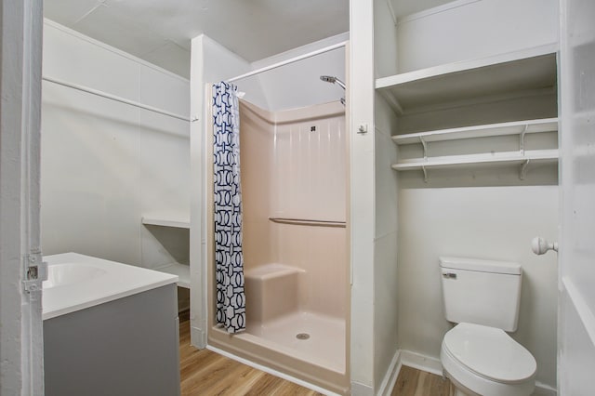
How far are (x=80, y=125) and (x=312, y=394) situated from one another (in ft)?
8.45

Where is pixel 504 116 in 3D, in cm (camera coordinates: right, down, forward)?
(129, -51, 170)

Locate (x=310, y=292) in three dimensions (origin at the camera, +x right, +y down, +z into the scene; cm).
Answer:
(12, 88, 252)

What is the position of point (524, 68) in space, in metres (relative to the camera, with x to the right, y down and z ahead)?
(1.14, -0.65, 1.37)

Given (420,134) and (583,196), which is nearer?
(583,196)

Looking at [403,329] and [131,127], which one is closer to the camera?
[403,329]

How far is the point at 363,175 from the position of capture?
1512mm

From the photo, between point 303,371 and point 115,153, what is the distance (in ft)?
7.52

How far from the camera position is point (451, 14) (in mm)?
1819

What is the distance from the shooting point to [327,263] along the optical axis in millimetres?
2436

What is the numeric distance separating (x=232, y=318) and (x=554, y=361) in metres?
2.03

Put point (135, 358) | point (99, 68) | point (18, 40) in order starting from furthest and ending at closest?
1. point (99, 68)
2. point (135, 358)
3. point (18, 40)

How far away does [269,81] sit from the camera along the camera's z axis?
2670 millimetres

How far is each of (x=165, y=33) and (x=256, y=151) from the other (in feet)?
3.85

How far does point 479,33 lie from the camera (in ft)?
5.75

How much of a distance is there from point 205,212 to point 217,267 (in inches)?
17.2

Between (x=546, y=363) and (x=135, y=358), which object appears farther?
(x=546, y=363)

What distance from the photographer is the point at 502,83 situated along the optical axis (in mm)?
1542

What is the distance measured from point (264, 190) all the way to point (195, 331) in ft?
4.39

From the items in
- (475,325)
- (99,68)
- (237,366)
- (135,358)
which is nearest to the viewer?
(135,358)

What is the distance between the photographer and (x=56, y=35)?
203 cm

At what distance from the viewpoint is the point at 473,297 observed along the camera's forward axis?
1.64 meters

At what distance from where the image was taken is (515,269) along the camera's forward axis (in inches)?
61.8
